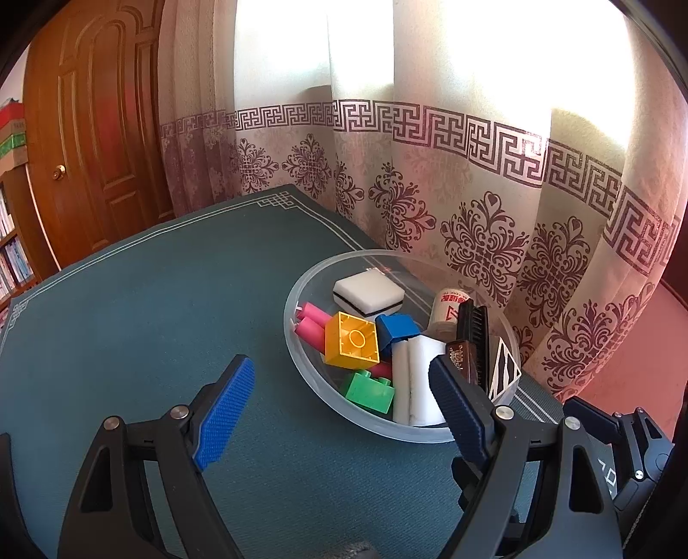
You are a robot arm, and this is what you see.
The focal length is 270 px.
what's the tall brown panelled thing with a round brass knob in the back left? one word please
door
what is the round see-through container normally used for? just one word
holding
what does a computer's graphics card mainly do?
it mainly renders images and video so they can be shown on a screen.
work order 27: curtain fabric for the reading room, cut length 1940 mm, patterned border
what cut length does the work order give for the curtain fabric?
the work order gives a cut length of 1940 mm.
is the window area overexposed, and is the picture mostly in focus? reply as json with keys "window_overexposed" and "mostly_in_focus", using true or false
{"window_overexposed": true, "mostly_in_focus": true}
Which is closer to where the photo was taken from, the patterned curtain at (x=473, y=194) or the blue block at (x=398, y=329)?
Of the two, the patterned curtain at (x=473, y=194) and the blue block at (x=398, y=329), the one nearest the camera is the blue block.
